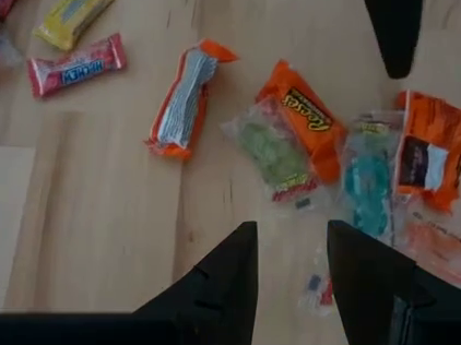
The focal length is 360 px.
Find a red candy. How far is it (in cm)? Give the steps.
Location: (98, 59)
Edge pixels: (31, 79), (123, 52)
Span in pixels = √((123 - 31)² + (79 - 52)²) = 96 px
True span ≈ 6.0 cm
Depth = focal length × true span / span in pixels = 360 × 6.0 / 96 = 22.5 cm
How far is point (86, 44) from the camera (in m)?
0.237
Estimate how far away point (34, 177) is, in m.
0.215
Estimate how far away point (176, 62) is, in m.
0.235
